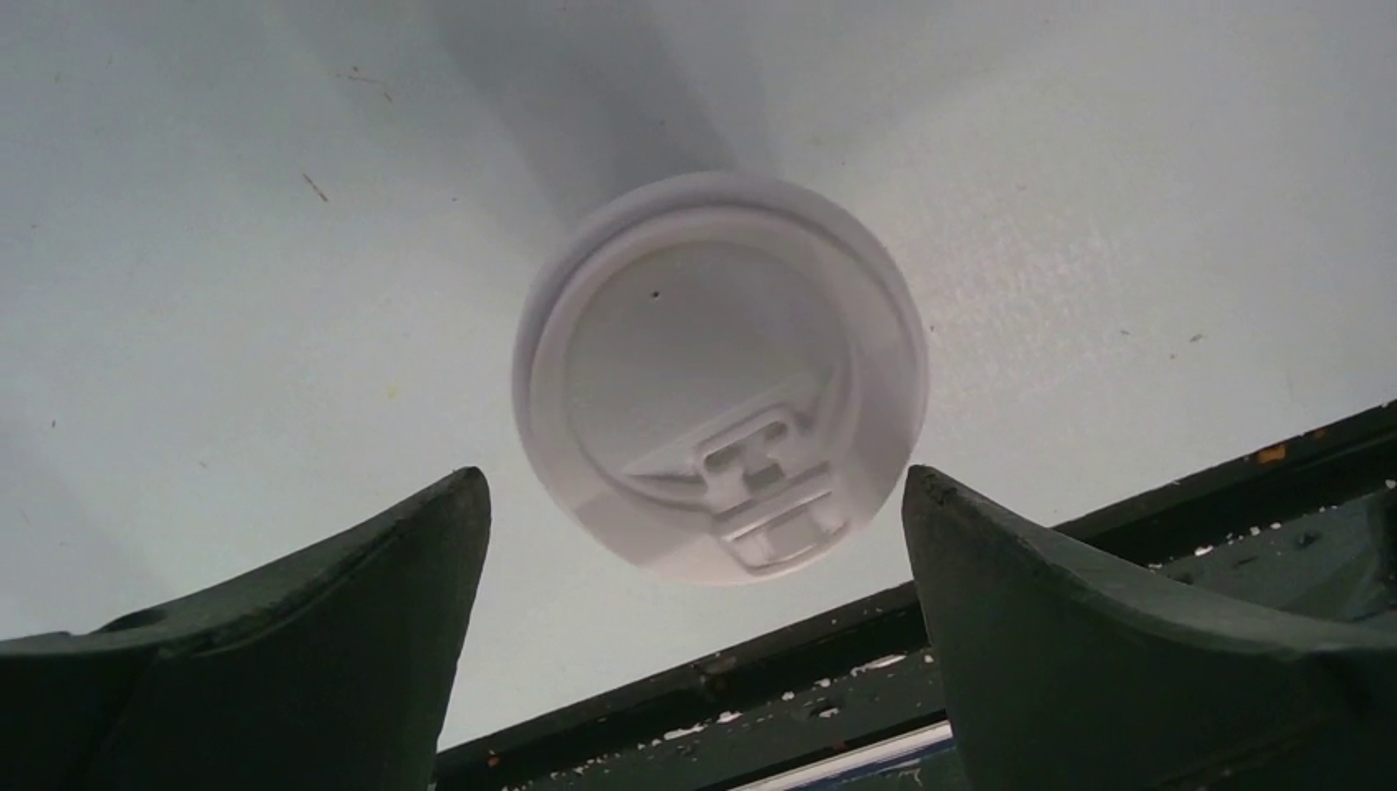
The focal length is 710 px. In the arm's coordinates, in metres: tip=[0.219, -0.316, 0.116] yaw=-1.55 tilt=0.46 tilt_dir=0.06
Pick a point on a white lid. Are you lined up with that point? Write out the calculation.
White lid: at (720, 353)
Spot straight below the gripper: (695, 475)
Offset right in the picture: about 0.006 m
Offset up in the picture: about 0.027 m
Picture right, in the arm's axes = (cos(yaw), sin(yaw)) = (cos(-1.55), sin(-1.55)) = (0.021, -1.000)
Picture up, in the arm's axes = (-sin(yaw), cos(yaw)) = (1.000, 0.021)
Move = offset right * picture right + offset up * picture up = 0.006 * (0.021, -1.000) + 0.027 * (1.000, 0.021) = (0.027, -0.005) m
New position = tip + move = (0.219, -0.316) + (0.027, -0.005) = (0.246, -0.321) m
Distance to move = sqrt(0.027^2 + (-0.005)^2) = 0.027 m
Lined up (within 0.02 m)? 0.027 >= 0.02, so no
